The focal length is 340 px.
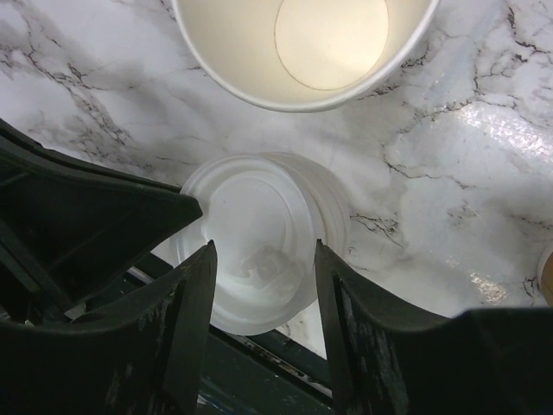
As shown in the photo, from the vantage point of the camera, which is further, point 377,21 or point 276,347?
point 276,347

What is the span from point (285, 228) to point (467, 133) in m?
0.118

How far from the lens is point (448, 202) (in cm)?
20.5

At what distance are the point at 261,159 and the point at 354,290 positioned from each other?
106 millimetres

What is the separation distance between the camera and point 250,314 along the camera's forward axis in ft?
0.605

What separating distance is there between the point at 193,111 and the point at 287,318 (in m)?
0.150

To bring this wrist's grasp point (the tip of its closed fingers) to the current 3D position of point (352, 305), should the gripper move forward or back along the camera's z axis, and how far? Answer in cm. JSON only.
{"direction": "back", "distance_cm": 6.6}

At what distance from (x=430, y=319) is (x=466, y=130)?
0.523 ft

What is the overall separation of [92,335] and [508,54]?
0.223m

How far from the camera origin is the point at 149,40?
22.9cm

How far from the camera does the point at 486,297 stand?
213 mm

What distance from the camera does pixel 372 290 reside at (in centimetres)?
9.3

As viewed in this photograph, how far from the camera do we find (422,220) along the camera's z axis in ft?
0.694

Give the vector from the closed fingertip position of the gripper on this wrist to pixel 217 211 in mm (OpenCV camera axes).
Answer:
(-29, -18, 46)

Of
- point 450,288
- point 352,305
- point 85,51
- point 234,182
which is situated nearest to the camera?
point 352,305

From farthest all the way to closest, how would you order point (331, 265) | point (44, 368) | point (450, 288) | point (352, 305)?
point (450, 288), point (331, 265), point (352, 305), point (44, 368)

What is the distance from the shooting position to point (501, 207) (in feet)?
0.650

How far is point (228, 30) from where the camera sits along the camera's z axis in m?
0.138

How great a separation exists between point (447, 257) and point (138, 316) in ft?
0.639

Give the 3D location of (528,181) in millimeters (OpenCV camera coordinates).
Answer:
(142, -16, 191)

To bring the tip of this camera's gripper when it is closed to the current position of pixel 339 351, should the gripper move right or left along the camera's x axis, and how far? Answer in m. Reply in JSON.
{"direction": "right", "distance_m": 0.023}

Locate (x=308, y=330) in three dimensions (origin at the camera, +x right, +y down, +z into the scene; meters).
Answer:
(0.022, 0.090, 0.252)

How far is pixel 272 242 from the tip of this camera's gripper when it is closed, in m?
0.036

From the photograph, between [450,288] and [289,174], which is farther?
[450,288]

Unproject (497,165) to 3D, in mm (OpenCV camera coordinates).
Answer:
(126, -25, 193)

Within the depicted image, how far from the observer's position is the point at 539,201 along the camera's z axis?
0.192 meters
